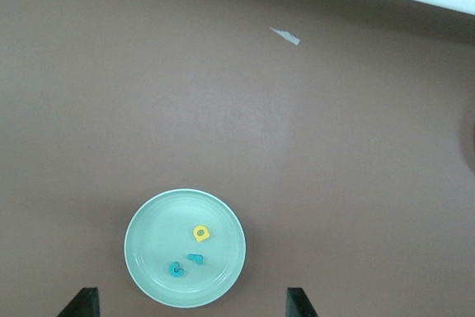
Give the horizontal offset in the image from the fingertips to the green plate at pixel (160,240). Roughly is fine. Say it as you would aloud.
left eight centimetres
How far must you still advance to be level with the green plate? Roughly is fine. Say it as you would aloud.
thirty-seven centimetres
